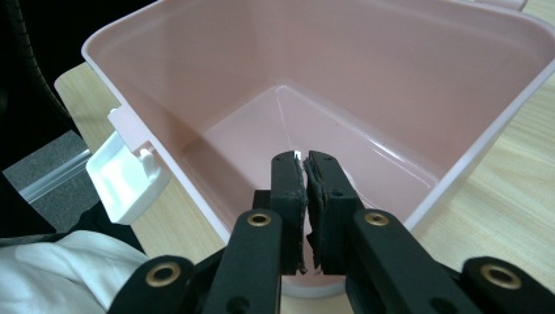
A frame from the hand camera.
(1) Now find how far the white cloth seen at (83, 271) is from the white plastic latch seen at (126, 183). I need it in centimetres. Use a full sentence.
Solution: The white plastic latch seen at (126, 183) and the white cloth seen at (83, 271) sit about 16.4 cm from each other.
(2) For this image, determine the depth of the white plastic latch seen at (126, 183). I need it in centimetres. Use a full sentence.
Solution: The depth at the white plastic latch seen at (126, 183) is 13.1 cm.
